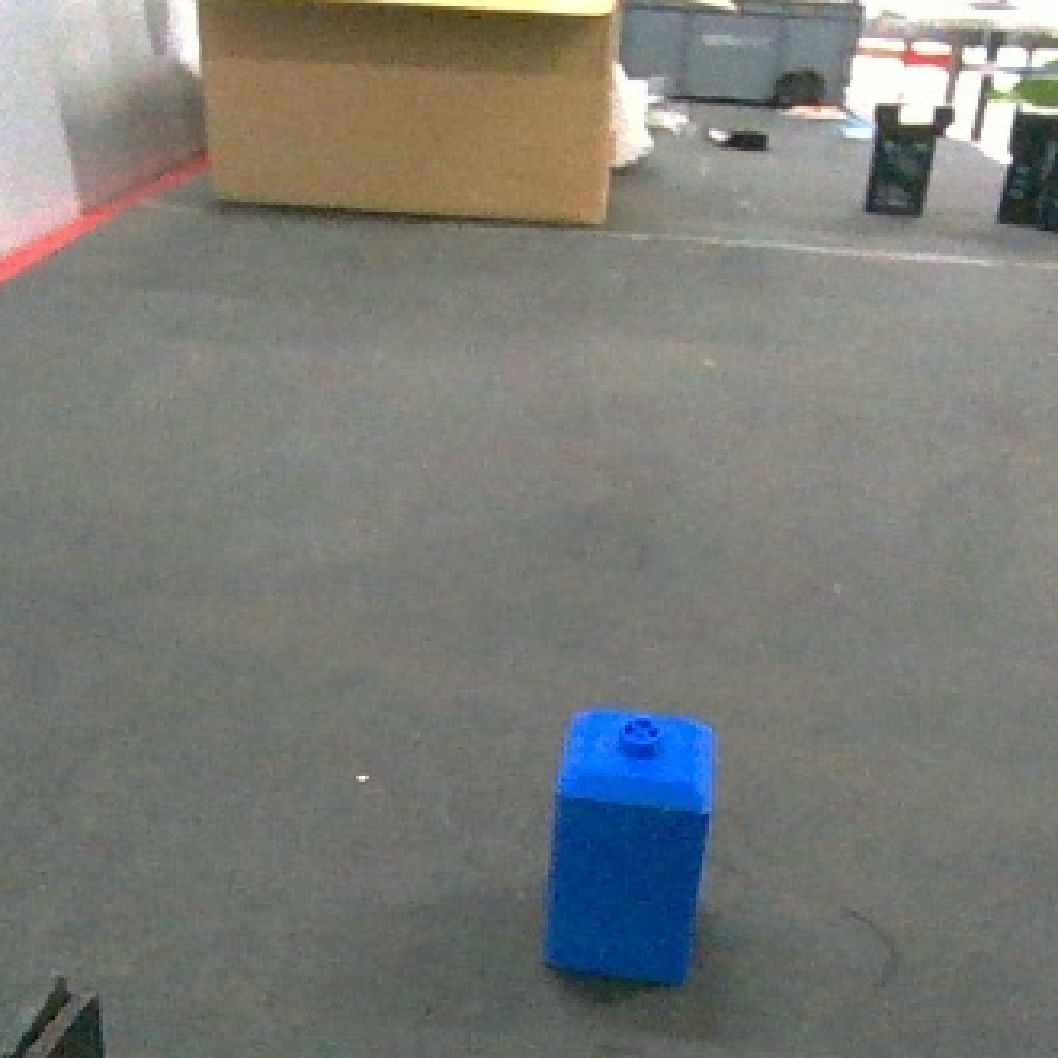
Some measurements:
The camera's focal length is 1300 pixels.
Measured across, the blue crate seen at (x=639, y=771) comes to 4.2 cm.
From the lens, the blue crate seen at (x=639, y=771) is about 37.1 cm away.
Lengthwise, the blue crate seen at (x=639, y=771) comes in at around 8.0 cm.
